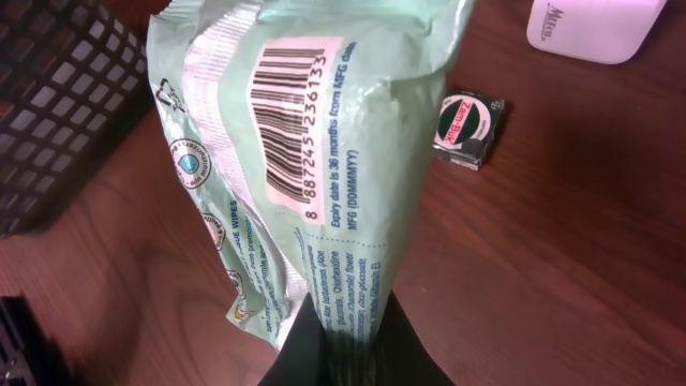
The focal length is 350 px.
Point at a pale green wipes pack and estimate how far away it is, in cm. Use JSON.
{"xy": [311, 150], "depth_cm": 6.0}
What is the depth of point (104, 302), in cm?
42.8
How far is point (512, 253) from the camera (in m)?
0.288
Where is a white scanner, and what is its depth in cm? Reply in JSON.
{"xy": [590, 26], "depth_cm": 29.0}
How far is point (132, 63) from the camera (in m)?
0.463
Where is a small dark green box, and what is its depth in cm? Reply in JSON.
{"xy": [470, 128], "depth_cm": 31.1}
